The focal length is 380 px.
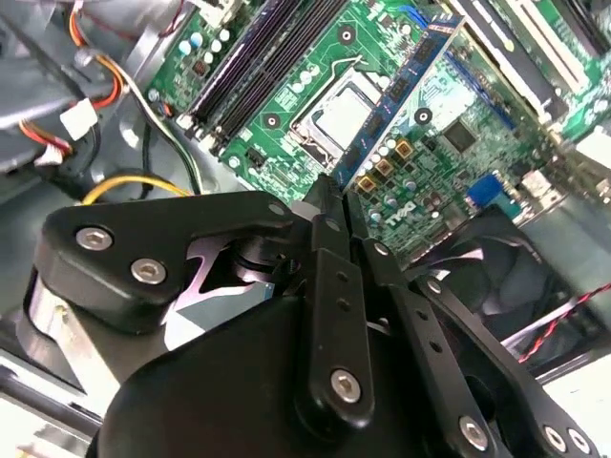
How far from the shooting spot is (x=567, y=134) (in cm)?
26.1

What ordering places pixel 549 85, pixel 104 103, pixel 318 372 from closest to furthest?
pixel 318 372, pixel 549 85, pixel 104 103

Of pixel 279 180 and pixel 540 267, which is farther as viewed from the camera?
pixel 279 180

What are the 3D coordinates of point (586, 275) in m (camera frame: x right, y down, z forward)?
(0.143, 0.025, 0.189)

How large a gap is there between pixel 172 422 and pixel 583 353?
0.567 feet

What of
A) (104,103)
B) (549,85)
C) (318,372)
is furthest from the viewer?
(104,103)

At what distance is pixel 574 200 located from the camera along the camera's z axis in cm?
23.1

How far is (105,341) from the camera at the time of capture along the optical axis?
70 mm

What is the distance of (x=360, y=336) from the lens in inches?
3.08

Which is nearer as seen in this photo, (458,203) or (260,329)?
(260,329)

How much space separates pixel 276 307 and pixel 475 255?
17.8cm

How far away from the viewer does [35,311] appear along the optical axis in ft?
0.256

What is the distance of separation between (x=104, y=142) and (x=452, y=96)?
0.263 m

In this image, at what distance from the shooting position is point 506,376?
0.306 feet

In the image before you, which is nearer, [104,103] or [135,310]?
[135,310]

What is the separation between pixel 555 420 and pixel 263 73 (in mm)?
236

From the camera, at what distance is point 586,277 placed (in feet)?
0.620

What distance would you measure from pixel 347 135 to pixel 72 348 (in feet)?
0.737

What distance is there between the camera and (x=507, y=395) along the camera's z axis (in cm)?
9.1

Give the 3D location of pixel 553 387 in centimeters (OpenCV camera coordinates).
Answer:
(10.7, 7.0, 16.1)

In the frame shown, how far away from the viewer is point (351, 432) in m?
0.061

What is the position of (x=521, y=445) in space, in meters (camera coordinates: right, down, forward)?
(0.047, 0.047, 0.080)

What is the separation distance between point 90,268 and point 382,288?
0.073 meters
